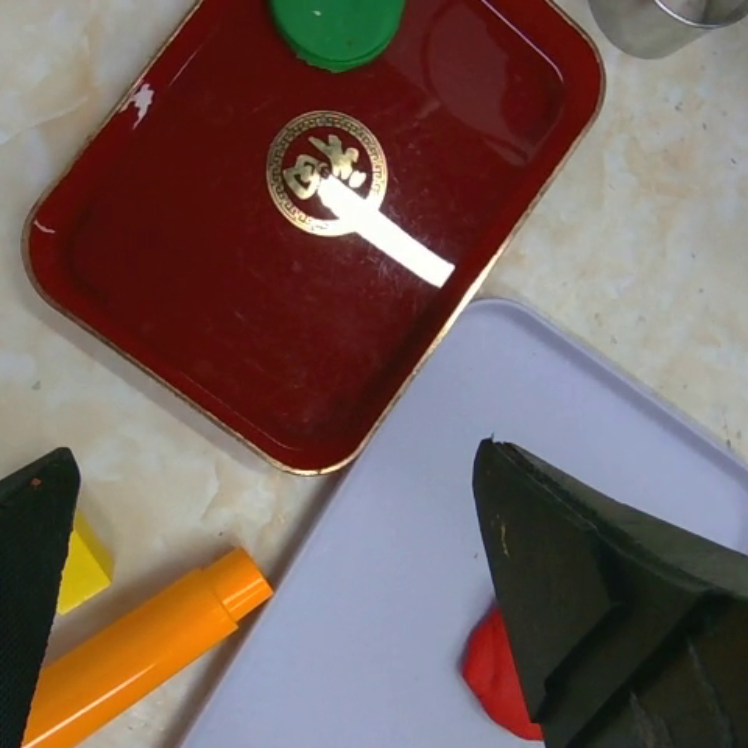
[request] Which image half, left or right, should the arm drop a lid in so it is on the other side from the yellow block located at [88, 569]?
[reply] Right
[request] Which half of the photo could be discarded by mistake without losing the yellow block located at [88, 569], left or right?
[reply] Right
